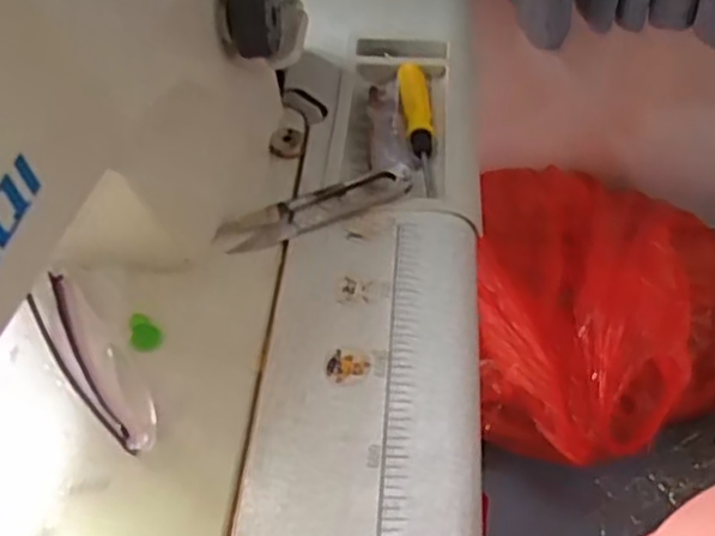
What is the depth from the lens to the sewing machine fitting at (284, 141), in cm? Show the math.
Edge pixels: (269, 143), (304, 143)
Real span across the view: about 2.3 cm
Span in pixels = 304 - 269 = 35 px
Focal length: about 750 px
Distance = focal length * real span / span in pixels = 750 * 2.3 / 35 = 49.3 cm
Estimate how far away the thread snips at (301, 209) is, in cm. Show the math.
Edge pixels: (214, 246), (410, 174)
Real span across the view: about 12.7 cm
Span in pixels = sqrt((410 - 214)^2 + (246 - 174)^2) = 209 px
Distance = focal length * real span / span in pixels = 750 * 12.7 / 209 = 45.6 cm
